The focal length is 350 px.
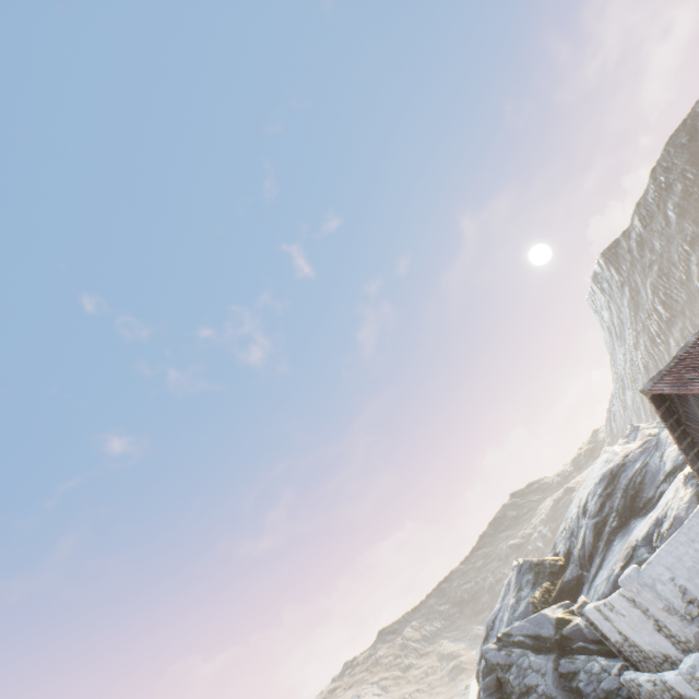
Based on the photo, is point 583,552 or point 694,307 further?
point 694,307

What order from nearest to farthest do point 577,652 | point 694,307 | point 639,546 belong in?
1. point 577,652
2. point 639,546
3. point 694,307

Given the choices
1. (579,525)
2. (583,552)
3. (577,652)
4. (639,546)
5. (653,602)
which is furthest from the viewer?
(579,525)

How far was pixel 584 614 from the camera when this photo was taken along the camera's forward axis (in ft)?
51.0

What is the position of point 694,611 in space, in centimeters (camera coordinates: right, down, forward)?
(1050, 797, 1065)

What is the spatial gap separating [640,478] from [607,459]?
4.73 m

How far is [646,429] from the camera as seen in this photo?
86.7 ft

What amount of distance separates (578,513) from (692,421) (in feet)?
64.0

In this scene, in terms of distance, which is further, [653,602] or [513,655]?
[513,655]

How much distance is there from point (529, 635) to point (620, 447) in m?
16.8

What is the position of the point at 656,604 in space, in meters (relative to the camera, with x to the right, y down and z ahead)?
(9.65, 8.00, 10.97)

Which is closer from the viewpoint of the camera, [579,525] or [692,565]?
[692,565]

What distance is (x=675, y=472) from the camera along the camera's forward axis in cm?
2066

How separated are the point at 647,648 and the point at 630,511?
1250 cm

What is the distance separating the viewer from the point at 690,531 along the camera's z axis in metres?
11.7

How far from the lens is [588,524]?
80.5 feet

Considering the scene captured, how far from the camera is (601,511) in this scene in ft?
79.6

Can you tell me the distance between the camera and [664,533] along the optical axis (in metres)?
16.1

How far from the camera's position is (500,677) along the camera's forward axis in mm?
18375

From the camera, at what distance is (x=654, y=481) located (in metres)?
22.1

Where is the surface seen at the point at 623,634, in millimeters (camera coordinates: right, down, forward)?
(10703, 11130, 13672)

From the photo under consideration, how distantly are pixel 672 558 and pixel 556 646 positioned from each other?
9.91m

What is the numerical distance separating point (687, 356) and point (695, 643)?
8.72 meters
